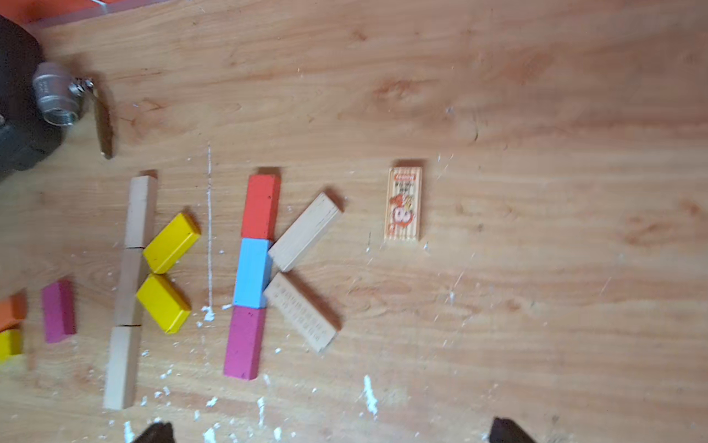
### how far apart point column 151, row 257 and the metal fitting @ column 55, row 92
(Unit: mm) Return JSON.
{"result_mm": 246}

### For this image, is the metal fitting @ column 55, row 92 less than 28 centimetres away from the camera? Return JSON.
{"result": false}

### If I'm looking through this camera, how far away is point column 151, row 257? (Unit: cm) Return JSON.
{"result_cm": 38.2}

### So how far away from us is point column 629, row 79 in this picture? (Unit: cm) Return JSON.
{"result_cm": 31.6}

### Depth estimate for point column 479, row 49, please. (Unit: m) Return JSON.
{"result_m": 0.353}

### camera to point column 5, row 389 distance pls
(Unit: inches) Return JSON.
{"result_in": 16.2}

